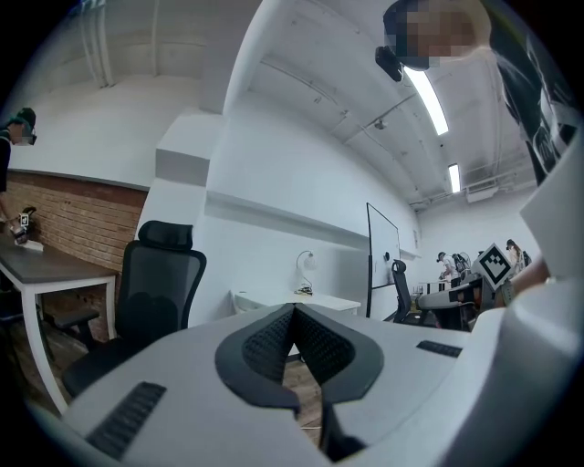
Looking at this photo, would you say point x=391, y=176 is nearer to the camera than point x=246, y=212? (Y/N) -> N
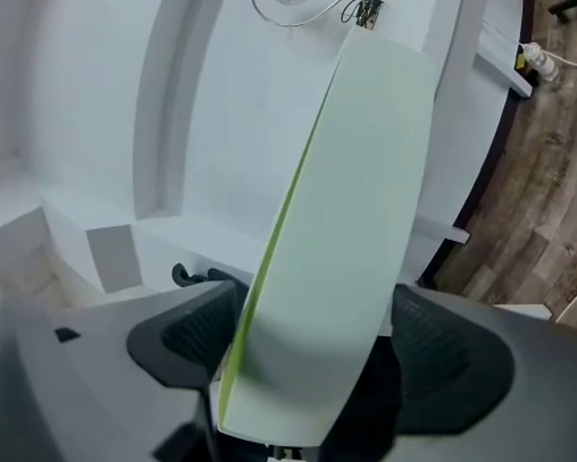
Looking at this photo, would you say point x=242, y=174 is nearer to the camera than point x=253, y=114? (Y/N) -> N
